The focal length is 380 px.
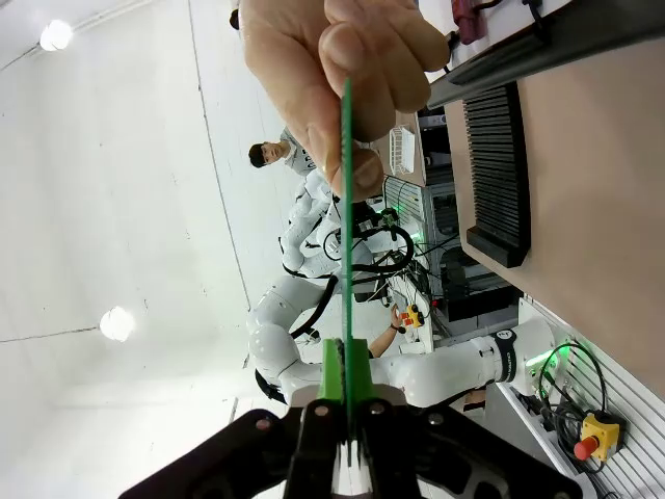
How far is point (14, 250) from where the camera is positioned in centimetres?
415.1

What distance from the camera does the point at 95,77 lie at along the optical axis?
396.0cm

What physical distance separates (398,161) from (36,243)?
5.42 m

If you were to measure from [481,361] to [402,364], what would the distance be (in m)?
0.18

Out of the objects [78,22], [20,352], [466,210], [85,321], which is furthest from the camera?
[85,321]

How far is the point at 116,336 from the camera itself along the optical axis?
10.988 ft

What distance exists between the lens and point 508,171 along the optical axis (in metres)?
0.57

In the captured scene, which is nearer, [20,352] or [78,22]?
[78,22]

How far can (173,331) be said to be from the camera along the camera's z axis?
5473 mm

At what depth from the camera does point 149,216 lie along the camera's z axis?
4.84 m

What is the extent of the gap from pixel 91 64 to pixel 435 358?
18.075 feet

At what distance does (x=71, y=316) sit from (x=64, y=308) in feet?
0.57

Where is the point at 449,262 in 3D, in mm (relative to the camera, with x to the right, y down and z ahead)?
(638, 26, 2012)

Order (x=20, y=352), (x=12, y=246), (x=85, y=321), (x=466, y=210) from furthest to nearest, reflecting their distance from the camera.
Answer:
(x=85, y=321)
(x=12, y=246)
(x=20, y=352)
(x=466, y=210)

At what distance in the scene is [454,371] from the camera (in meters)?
0.76

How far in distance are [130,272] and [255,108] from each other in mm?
2994

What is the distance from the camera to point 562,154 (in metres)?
0.44

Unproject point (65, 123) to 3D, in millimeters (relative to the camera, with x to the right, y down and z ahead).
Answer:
(-3749, -1880, 4047)

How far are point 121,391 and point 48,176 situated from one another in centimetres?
325.4

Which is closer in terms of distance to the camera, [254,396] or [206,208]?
[254,396]

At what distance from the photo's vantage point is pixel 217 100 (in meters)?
4.53

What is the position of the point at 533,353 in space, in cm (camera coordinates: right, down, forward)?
(45.5, 22.0, 75.4)

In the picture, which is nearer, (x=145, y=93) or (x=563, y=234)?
(x=563, y=234)
